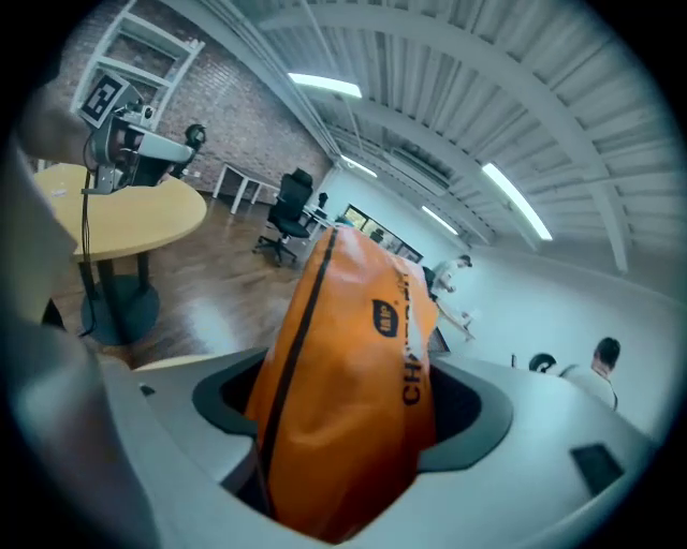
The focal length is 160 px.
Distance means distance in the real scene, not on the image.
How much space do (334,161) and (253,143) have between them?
9.861ft

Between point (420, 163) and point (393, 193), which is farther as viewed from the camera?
point (393, 193)

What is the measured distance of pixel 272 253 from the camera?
2283 mm

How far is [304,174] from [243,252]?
132.3cm

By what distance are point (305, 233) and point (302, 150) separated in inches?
132.32

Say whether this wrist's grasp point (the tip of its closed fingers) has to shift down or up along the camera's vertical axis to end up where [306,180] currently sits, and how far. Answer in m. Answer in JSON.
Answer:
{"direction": "up", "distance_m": 1.307}

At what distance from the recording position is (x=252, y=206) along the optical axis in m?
3.404

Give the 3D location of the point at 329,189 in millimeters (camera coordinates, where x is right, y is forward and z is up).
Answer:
(-445, 5197, 2773)

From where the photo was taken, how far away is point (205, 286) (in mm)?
1165

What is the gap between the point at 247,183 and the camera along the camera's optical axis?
3.155 metres

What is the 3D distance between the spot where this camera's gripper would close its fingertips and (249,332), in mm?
1315

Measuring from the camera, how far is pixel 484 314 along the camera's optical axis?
2.461m

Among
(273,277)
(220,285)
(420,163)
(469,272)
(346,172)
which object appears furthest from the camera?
(346,172)

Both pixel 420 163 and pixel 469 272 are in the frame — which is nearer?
pixel 420 163

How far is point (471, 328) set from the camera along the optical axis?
2591mm

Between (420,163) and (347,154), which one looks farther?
(347,154)

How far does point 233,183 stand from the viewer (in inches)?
111.00

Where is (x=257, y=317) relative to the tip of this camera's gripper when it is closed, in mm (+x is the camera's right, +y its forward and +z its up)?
(-725, 1177, -355)

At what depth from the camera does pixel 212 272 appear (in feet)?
4.345

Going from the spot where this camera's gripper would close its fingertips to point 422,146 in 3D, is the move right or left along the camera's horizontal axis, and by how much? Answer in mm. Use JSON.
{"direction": "right", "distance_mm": 1257}

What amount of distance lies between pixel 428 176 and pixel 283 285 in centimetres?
331.0

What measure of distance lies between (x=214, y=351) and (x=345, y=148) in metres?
5.688

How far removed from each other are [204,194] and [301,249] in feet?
7.202

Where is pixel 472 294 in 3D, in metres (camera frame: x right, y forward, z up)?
(2.975, 3.111, -0.540)

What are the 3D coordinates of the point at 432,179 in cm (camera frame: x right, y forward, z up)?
(180.0, 277.4, 182.6)

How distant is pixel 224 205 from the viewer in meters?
2.569

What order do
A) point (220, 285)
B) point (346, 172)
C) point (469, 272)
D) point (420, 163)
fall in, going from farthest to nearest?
point (346, 172) → point (469, 272) → point (420, 163) → point (220, 285)
